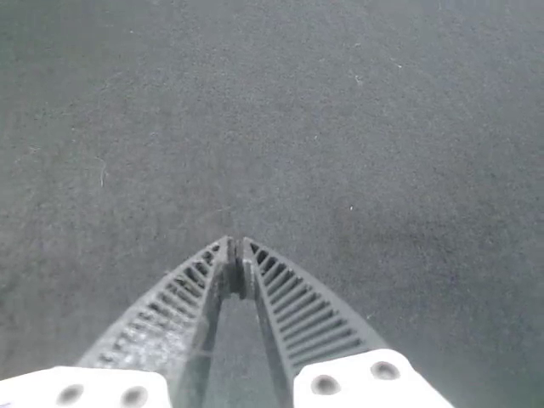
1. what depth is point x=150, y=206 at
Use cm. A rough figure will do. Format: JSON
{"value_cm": 21}
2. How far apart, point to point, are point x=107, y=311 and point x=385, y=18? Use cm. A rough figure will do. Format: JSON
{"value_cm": 24}
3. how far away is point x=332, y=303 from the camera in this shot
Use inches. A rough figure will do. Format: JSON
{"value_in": 4}
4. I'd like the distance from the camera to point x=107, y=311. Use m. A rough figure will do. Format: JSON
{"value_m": 0.19}
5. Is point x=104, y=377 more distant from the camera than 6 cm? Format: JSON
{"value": true}
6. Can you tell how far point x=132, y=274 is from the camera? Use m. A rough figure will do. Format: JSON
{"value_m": 0.20}
